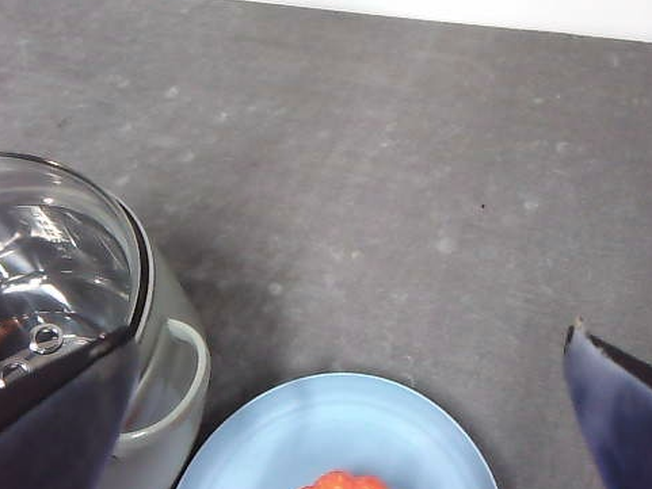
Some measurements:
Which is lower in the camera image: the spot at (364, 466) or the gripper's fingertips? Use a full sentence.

In the camera image, the spot at (364, 466) appears lower than the gripper's fingertips.

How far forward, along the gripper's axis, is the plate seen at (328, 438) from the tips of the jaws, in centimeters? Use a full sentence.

Moving straight along its axis, the tool tip reaches the level of the plate seen at (328, 438) after 21.1 centimeters.

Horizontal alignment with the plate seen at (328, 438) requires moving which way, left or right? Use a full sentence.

In the photo, the plate seen at (328, 438) is found to the left of the gripper.

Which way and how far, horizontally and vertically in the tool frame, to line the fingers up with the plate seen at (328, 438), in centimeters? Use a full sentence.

It's 1.6 centimeters to the left and 20.6 centimeters down in the gripper's frame.

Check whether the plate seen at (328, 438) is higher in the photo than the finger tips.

No.

